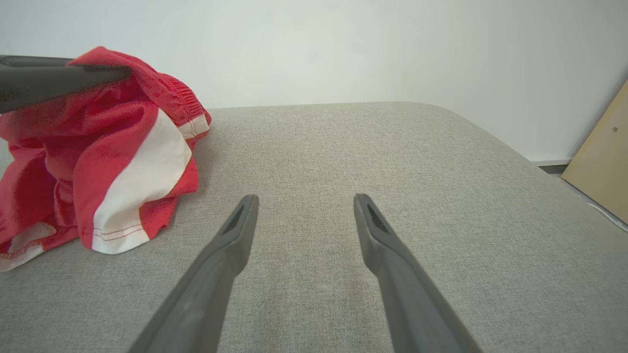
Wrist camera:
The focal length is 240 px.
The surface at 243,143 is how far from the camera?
Roughly 28.8 cm

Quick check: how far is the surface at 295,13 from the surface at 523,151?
Roughly 71.7 cm

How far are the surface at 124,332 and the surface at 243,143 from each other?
Roughly 21.1 cm

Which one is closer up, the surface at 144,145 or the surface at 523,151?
The surface at 144,145

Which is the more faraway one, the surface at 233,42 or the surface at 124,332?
The surface at 233,42

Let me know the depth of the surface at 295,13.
Roughly 45.5 cm

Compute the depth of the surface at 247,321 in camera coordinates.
Roughly 14.2 cm

